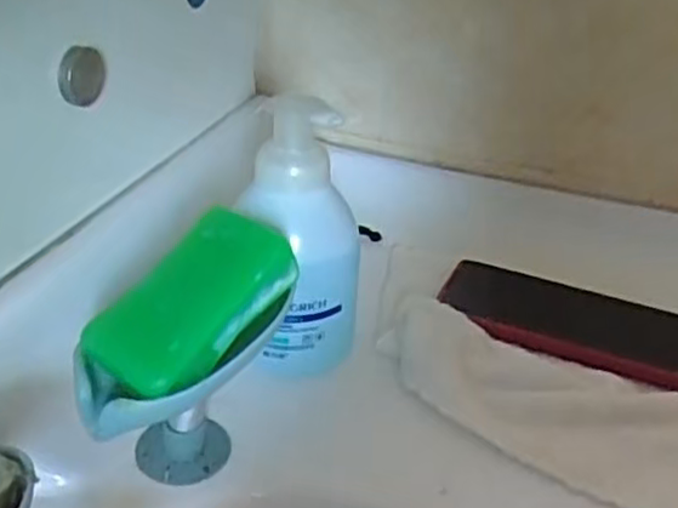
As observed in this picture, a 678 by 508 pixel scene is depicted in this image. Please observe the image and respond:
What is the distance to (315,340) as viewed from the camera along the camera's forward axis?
0.479 meters

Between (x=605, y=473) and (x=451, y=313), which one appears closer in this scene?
(x=605, y=473)

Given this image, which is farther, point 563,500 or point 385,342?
point 385,342

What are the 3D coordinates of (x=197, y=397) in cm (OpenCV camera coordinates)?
(-6.6, 6.7, 37.1)

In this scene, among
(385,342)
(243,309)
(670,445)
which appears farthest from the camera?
(385,342)

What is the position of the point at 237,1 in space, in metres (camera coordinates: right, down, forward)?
(-0.080, -0.199, 0.621)

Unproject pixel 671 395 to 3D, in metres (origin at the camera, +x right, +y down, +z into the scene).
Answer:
(0.199, 0.085, 0.480)

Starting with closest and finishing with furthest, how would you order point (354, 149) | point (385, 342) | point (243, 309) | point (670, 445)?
point (243, 309) < point (670, 445) < point (385, 342) < point (354, 149)

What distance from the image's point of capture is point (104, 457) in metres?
0.427

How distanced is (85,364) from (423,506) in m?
0.189

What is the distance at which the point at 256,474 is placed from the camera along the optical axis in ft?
1.400

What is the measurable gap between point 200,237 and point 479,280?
23.1cm

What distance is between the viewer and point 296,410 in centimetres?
46.7

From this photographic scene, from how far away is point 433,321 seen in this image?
522 mm

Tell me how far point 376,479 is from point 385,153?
1.089 feet

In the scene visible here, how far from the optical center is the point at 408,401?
18.70 inches

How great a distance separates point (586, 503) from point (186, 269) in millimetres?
240

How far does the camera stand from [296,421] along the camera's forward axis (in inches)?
18.03

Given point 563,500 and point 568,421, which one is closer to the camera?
point 563,500

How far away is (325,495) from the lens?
424 mm

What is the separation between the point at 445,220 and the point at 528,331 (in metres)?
0.161

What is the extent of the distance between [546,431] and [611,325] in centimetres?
11.7

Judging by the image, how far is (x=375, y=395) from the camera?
0.480 m
